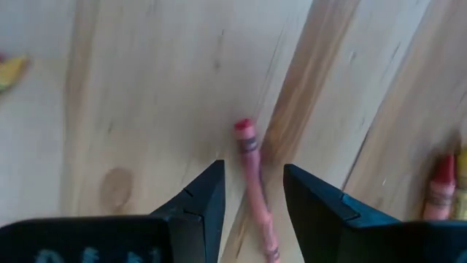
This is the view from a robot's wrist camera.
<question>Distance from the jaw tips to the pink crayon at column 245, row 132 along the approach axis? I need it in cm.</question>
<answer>~0.7 cm.</answer>
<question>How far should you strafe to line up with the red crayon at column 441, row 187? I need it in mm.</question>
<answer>Right 84 mm.</answer>
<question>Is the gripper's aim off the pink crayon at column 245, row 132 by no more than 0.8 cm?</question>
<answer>No.</answer>
